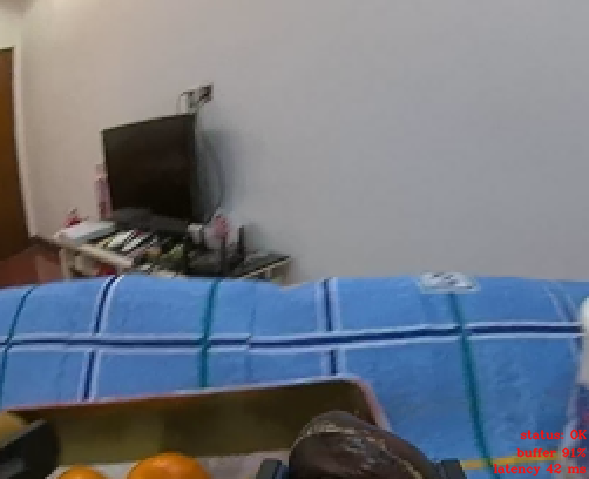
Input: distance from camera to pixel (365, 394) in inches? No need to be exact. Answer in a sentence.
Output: From the lens, pixel (365, 394) is about 7 inches away.
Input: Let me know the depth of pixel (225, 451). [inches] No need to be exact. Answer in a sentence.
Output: The picture puts pixel (225, 451) at a depth of 8 inches.
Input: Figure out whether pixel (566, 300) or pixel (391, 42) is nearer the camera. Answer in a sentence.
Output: From the camera's viewpoint, the closer of pixel (391, 42) and pixel (566, 300) is pixel (566, 300).
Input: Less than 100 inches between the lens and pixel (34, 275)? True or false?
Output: false
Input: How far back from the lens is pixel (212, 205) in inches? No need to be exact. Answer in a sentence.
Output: The camera is separated from pixel (212, 205) by 71 inches.
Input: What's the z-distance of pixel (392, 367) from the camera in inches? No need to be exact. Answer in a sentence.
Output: The distance between the lens and pixel (392, 367) is 9 inches.
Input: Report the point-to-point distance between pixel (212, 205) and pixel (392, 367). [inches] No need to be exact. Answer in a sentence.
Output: A string stretched from pixel (212, 205) to pixel (392, 367) would measure 64 inches.
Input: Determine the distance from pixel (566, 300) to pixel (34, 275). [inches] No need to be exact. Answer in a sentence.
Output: Measured in 3D, the distance from pixel (566, 300) to pixel (34, 275) is 146 inches.
